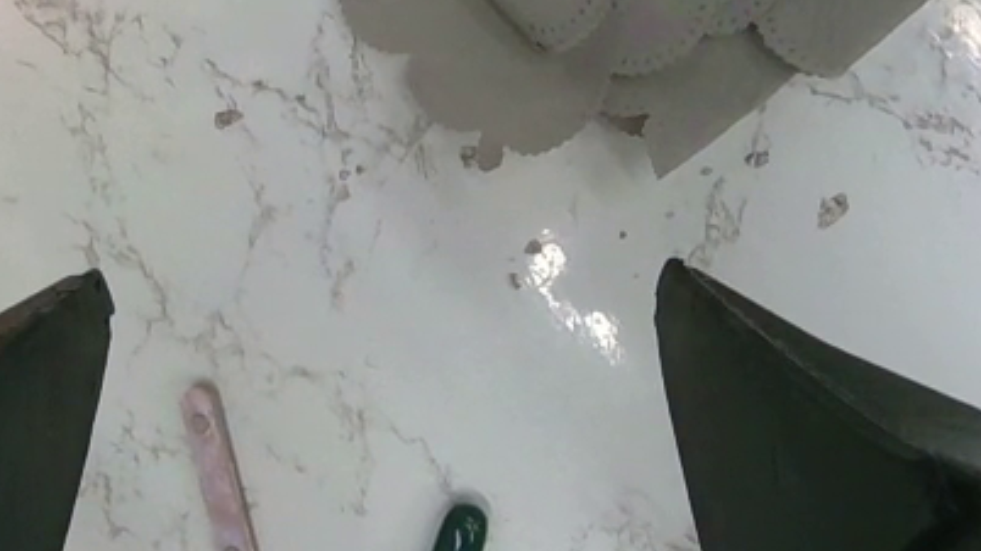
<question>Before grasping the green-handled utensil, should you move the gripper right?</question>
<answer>yes</answer>
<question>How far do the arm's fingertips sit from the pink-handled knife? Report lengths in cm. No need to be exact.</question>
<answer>20 cm</answer>
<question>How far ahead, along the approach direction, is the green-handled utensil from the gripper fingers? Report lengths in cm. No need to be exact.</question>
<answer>2 cm</answer>
